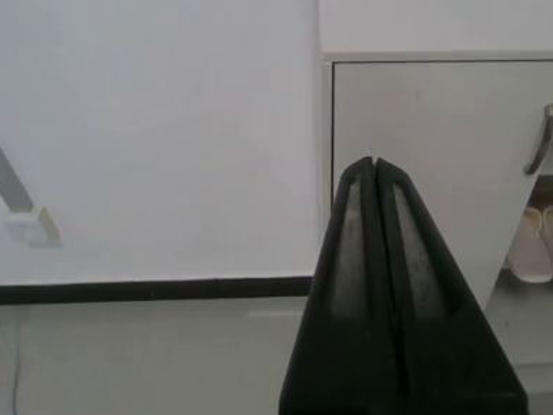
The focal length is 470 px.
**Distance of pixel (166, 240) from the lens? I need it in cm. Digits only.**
115.4

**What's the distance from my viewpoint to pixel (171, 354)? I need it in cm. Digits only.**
120.0

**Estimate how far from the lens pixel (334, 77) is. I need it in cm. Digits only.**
48.2

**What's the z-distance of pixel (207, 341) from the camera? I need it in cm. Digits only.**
121.2

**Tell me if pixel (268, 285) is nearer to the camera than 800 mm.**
No

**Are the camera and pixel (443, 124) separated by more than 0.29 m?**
Yes

